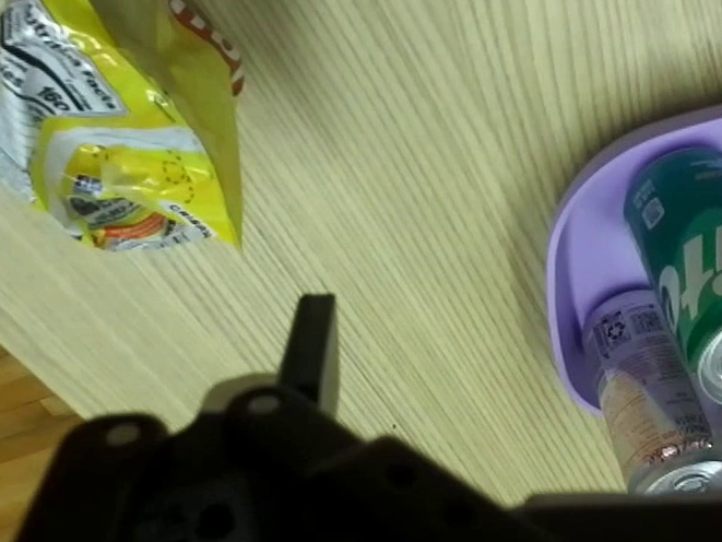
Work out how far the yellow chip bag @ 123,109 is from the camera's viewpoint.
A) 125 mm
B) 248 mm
B) 248 mm
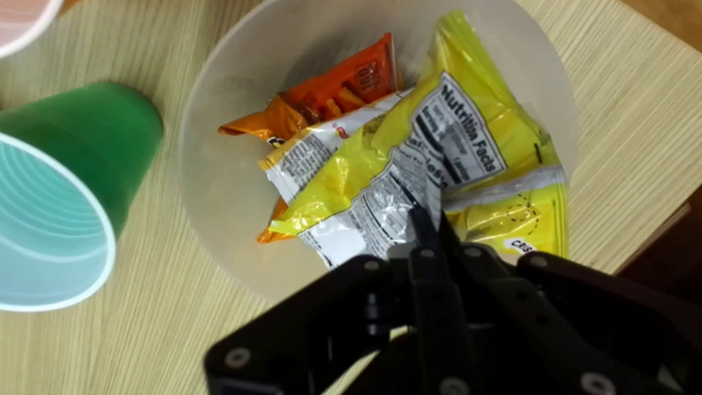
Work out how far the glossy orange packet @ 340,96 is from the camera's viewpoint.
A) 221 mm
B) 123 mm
A) 221 mm
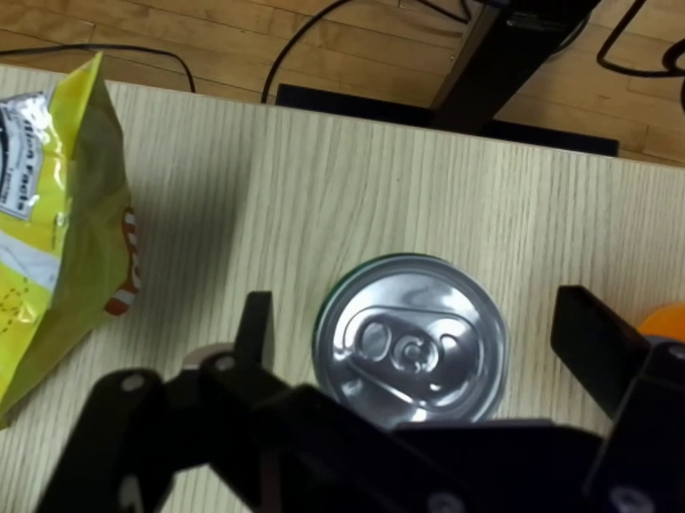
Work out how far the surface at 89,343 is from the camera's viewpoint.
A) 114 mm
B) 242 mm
B) 242 mm
